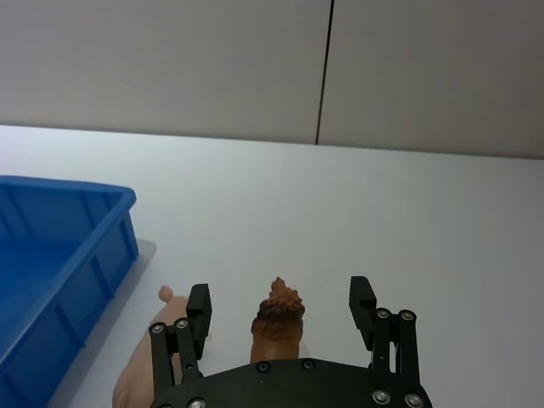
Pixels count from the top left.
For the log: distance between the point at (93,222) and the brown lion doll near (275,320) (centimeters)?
~21.6 cm
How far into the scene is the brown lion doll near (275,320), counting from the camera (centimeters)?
~20.9 cm
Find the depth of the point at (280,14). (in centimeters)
~44.5 cm
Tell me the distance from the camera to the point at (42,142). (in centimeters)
~51.8 cm
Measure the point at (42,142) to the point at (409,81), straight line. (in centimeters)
~56.2 cm
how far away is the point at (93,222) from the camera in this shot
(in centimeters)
~32.2 cm
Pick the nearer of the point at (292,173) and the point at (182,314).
the point at (182,314)
